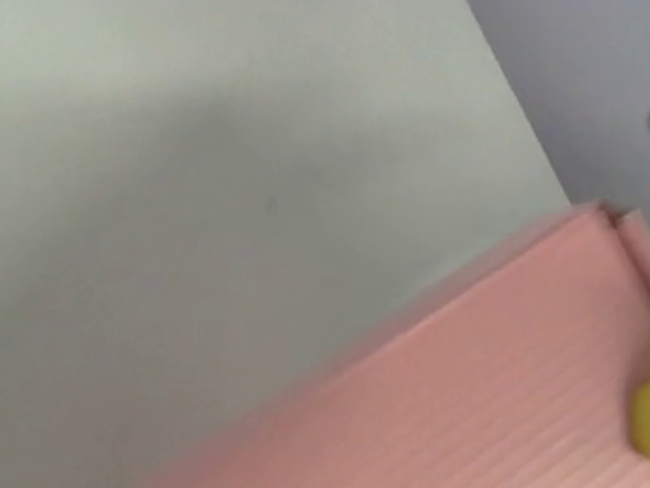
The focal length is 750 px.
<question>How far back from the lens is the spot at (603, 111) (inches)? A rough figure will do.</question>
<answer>~25 in</answer>
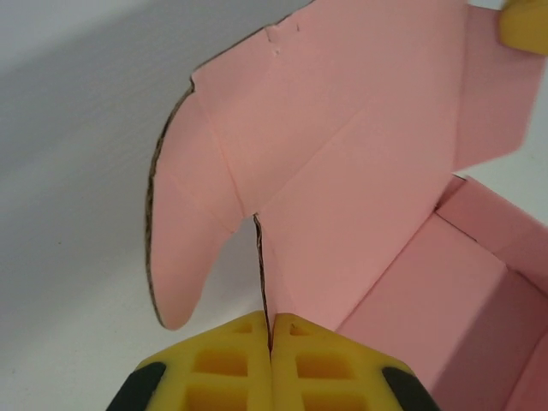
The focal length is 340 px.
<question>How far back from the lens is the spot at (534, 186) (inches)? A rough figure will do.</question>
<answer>~10 in</answer>
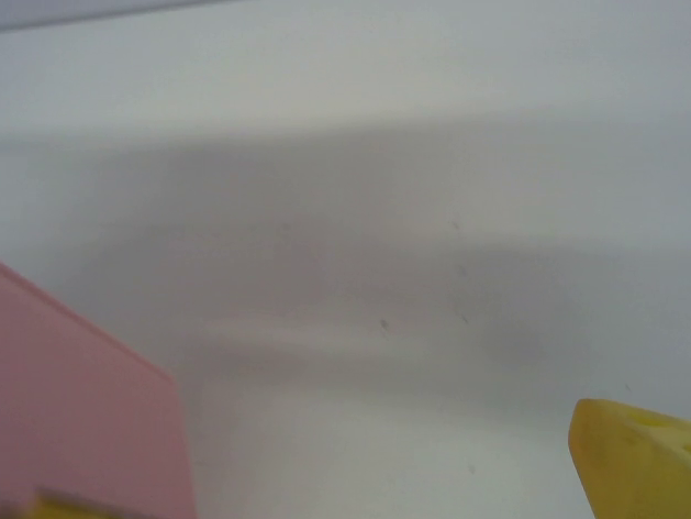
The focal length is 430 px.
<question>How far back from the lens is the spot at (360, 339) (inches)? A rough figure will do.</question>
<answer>~9 in</answer>
